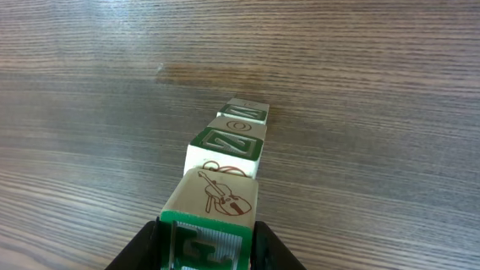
between the top cube seen at column 244, row 109 and the green-faced cube seen at column 208, row 212, the one closer to the fingertips is the green-faced cube.
Relative to the top cube seen at column 244, row 109, the brown violin drawing in camera depth is closer.
Vertical direction in the photo, the brown violin drawing to the top cube seen at column 244, row 109: up.
